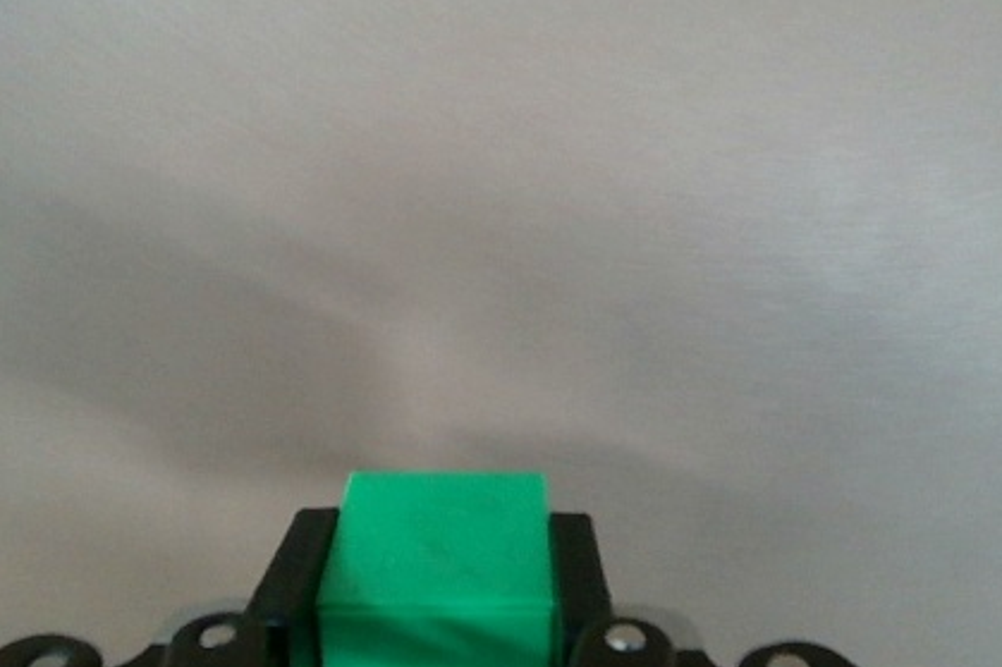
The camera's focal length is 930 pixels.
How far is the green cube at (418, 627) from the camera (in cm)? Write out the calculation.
Real size ≈ 3.4 cm
Endpoints: (316, 627), (560, 627)
Apparent size = 560 - 316 = 244 px
Depth = focal length · real size / apparent size = 930 · 3.4 / 244 = 13.0 cm
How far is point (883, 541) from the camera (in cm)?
22.5
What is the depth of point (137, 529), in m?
0.209
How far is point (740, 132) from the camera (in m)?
0.202
